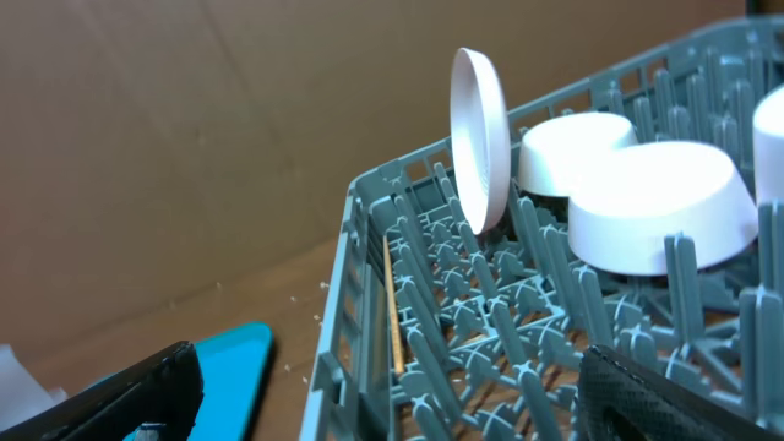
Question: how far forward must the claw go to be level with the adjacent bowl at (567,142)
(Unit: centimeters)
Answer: 28.8 cm

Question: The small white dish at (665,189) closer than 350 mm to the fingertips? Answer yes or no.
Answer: yes

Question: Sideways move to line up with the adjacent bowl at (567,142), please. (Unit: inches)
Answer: right by 6.4 in

